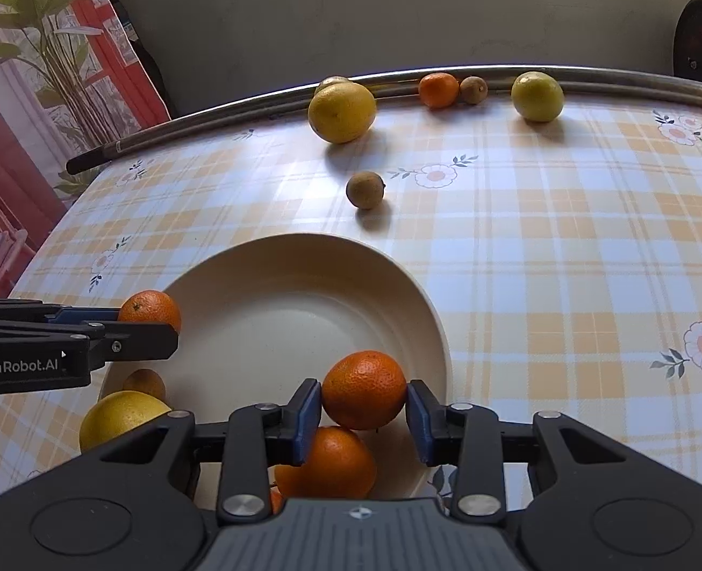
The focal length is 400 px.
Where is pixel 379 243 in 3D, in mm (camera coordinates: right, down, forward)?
(18, -27, 258)

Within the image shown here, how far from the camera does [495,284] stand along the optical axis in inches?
8.39

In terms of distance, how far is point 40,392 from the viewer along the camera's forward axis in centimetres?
25.6

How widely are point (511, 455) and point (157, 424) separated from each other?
0.084 meters

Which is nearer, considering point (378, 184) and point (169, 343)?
point (169, 343)

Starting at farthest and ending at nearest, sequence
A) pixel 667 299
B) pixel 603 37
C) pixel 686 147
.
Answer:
pixel 603 37 > pixel 686 147 > pixel 667 299

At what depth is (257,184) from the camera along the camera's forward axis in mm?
348

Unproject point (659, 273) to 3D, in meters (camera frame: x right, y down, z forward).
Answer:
(0.179, -0.007, 0.183)

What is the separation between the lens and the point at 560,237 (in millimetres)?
221

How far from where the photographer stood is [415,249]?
0.246 m

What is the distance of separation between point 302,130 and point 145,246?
0.196 meters

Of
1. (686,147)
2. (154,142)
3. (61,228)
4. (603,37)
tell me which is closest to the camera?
(686,147)

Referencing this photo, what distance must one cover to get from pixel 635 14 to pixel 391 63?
90.8 cm

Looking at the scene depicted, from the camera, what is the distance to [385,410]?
133 millimetres

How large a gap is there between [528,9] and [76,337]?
1423 mm

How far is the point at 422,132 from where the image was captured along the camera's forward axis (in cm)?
33.4

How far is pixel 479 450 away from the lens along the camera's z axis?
7.4cm

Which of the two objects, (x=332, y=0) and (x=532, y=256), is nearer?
(x=532, y=256)

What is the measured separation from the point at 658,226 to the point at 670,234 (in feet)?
0.033

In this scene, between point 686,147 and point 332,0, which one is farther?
point 332,0

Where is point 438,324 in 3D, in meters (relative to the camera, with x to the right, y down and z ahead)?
(0.038, 0.017, 0.174)

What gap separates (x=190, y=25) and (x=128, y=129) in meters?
0.759

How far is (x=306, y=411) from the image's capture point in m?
0.112
